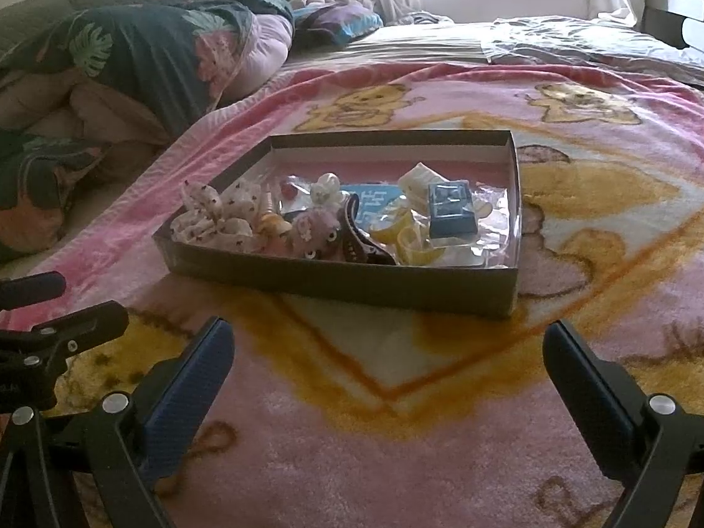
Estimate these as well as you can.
**Question:** will need to grip the small blue box, how wide is it
[1] 1.6 cm
[2] 2.9 cm
**Answer:** [2] 2.9 cm

**Question:** The small blue box @ x=451, y=209 is how far from the pink blanket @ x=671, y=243?
[1] 20.2 cm
[2] 30.5 cm
[3] 46.1 cm
**Answer:** [1] 20.2 cm

